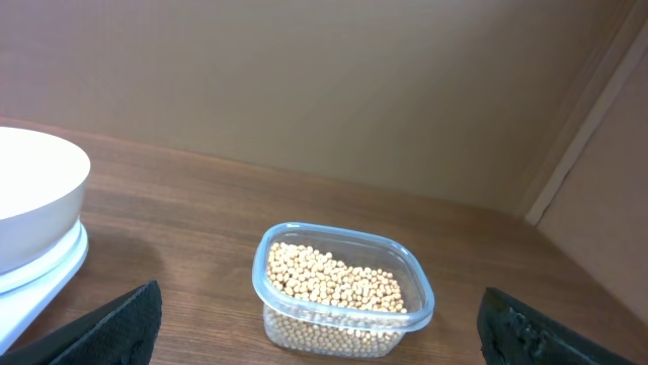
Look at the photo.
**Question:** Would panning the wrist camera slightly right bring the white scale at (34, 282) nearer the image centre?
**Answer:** No

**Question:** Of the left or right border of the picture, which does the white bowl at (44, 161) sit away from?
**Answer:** Right

